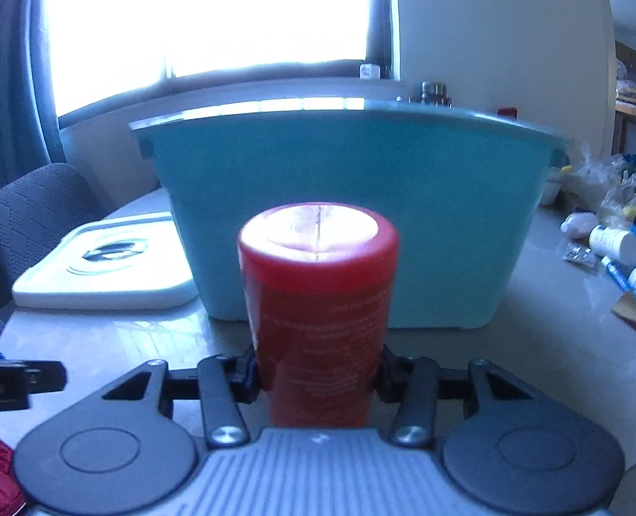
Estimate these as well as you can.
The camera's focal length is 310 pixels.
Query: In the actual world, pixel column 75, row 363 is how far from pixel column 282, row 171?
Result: 24.1 cm
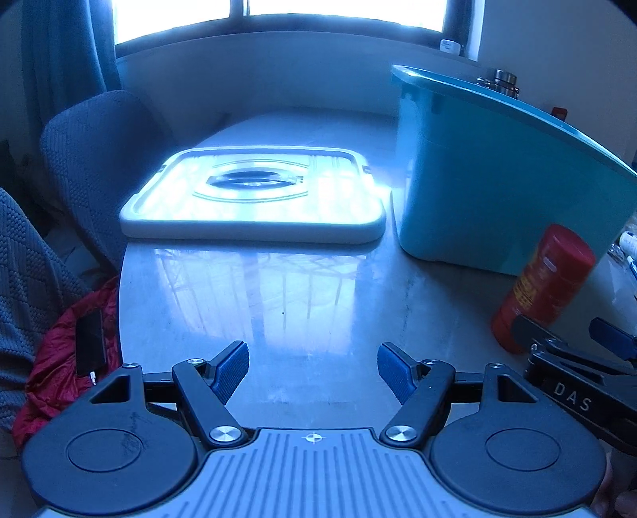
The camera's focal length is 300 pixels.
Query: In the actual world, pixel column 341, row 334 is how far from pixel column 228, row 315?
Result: 8.9 cm
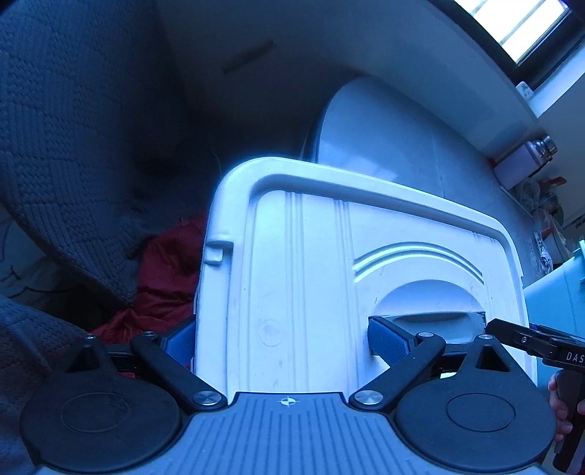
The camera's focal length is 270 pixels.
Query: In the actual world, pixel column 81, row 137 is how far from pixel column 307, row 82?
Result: 45.9 cm
